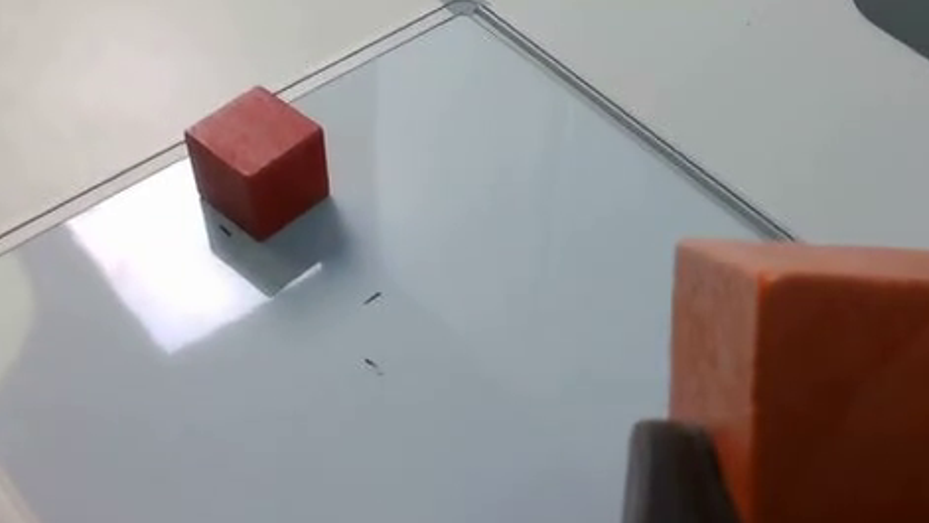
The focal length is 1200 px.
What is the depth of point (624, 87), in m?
0.727
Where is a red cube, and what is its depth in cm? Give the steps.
Position in the image: (257, 152)
Edges: (205, 199), (316, 123)
Span in pixels = √((316 - 205)² + (199 - 123)²) = 135 px
Real span ≈ 7.3 cm
Depth = focal length × real span / span in pixels = 1200 × 7.3 / 135 = 64.9 cm
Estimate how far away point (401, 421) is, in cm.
55.3
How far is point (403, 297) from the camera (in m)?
0.602
